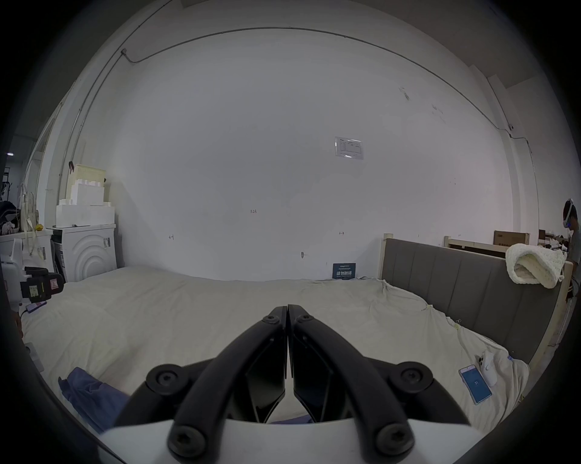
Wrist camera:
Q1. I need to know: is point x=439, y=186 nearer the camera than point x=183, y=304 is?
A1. Nope

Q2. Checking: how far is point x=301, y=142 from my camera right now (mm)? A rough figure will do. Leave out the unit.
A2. 1119

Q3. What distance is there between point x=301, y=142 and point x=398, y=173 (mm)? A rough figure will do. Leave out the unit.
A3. 816

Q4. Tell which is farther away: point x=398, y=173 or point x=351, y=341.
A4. point x=398, y=173

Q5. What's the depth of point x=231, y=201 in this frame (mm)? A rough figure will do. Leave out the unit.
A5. 1116

